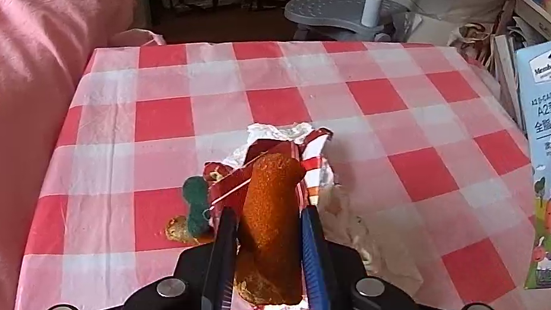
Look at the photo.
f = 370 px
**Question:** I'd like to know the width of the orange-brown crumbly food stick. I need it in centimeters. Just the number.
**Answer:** 1.9

